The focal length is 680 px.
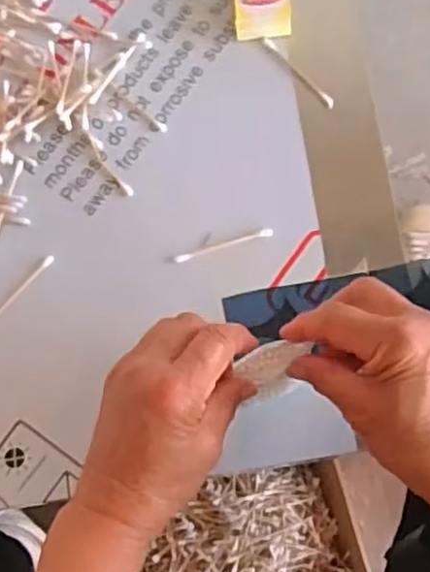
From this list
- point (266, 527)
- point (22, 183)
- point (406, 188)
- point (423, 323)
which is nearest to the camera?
point (423, 323)

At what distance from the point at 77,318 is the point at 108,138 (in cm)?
13.7

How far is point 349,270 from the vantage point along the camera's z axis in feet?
1.586

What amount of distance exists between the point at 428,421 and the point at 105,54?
1.229ft

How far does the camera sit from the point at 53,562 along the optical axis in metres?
0.325

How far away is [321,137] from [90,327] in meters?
0.216

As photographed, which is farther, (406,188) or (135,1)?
(406,188)

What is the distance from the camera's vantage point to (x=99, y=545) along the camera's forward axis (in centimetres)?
32.0

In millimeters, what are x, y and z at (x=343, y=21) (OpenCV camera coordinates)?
(97, -192, 538)

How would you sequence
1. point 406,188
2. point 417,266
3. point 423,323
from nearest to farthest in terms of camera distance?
point 423,323, point 417,266, point 406,188

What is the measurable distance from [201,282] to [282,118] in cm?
13.7

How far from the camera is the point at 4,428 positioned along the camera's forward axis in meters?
0.477

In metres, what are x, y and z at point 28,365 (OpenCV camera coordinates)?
(-0.131, 0.058, 0.487)

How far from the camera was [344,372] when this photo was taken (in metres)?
0.354

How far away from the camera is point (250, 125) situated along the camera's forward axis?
524 mm

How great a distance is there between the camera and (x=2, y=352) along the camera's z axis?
0.491m

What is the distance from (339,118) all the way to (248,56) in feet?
0.274

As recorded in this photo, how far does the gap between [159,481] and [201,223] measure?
225 millimetres

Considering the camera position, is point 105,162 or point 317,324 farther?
point 105,162

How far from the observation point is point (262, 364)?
0.400 meters

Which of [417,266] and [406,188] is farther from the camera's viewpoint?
[406,188]

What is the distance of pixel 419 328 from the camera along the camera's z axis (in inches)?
12.96

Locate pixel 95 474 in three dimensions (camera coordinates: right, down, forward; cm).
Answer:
(-6.1, 9.7, 34.1)
